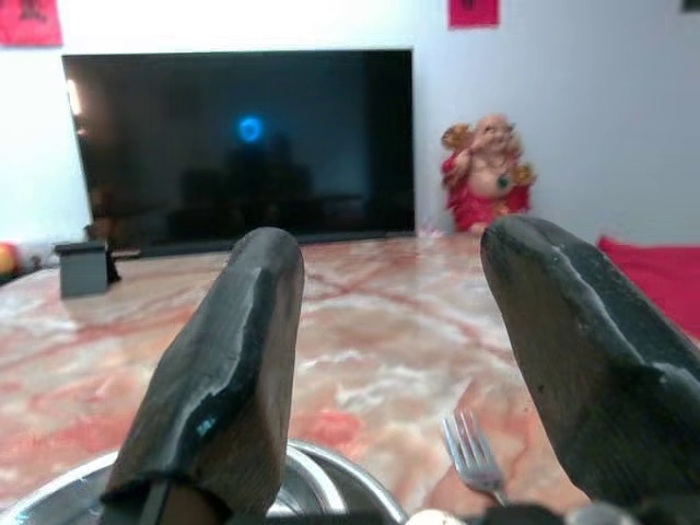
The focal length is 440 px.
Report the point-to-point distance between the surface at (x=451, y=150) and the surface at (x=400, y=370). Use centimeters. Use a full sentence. Taking depth into account, the surface at (x=451, y=150) and the surface at (x=400, y=370) are 130.0 cm apart.
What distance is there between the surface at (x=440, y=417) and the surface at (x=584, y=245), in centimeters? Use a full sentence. Taking depth into account, the surface at (x=440, y=417) and the surface at (x=584, y=245) are 26.8 cm apart.
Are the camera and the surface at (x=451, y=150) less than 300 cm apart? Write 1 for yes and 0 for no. 1
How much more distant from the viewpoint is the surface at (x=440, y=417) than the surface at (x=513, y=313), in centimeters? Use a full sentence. From the viewpoint, the surface at (x=440, y=417) is farther than the surface at (x=513, y=313) by approximately 22.3 cm.
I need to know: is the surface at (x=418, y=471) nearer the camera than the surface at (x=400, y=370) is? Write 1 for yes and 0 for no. 1
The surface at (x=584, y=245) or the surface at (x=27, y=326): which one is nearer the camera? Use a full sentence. Of the two, the surface at (x=584, y=245) and the surface at (x=27, y=326), the one nearest the camera is the surface at (x=584, y=245).
